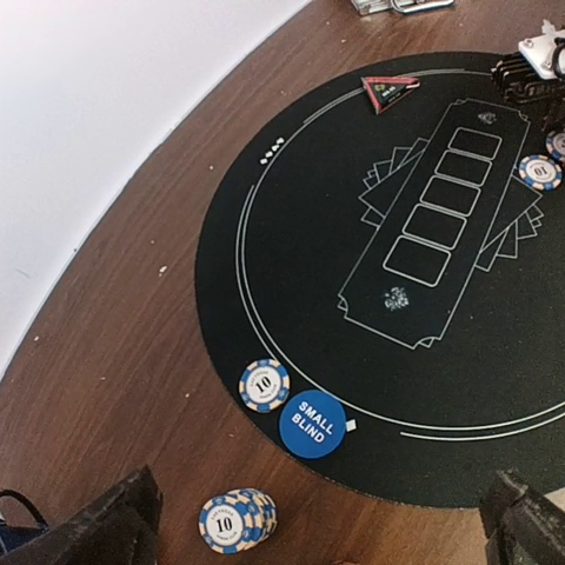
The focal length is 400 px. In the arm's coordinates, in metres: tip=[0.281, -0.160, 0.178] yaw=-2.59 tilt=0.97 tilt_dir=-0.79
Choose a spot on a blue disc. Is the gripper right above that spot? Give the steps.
Blue disc: at (312, 420)
Where the gripper would land: (400, 496)
Error right in the picture ≈ -0.058 m
Error up in the picture ≈ 0.055 m
Picture right, in the arm's axes = (cos(yaw), sin(yaw)) = (cos(-2.59), sin(-2.59)) = (-0.852, -0.524)
Picture up, in the arm's axes = (-sin(yaw), cos(yaw)) = (0.524, -0.852)
Move = error right × picture right + error up × picture up = -0.058 × (-0.852, -0.524) + 0.055 × (0.524, -0.852) = (0.078, -0.016) m
Goal = tip + move = (0.281, -0.160) + (0.078, -0.016) = (0.359, -0.176) m
Distance to move = √(0.078² + (-0.016)²) = 0.080 m
Lined up (within 0.02 m)? 0.080 ≥ 0.02, so no
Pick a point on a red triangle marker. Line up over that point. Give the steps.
Red triangle marker: at (385, 91)
Where the gripper would land: (400, 496)
Error right in the picture ≈ 0.027 m (as if seen from straight overhead; perspective puts the point's pixel left of the landing spot)
Error up in the picture ≈ 0.395 m
Picture right, in the arm's axes = (cos(yaw), sin(yaw)) = (cos(-2.59), sin(-2.59)) = (-0.852, -0.524)
Picture up, in the arm's axes = (-sin(yaw), cos(yaw)) = (0.524, -0.852)
Move = error right × picture right + error up × picture up = 0.027 × (-0.852, -0.524) + 0.395 × (0.524, -0.852) = (0.184, -0.351) m
Goal = tip + move = (0.281, -0.160) + (0.184, -0.351) = (0.465, -0.511) m
Distance to move = √(0.184² + (-0.351)²) = 0.396 m
Lined up to begin with (within 0.02 m)? 0.396 ≥ 0.02, so no
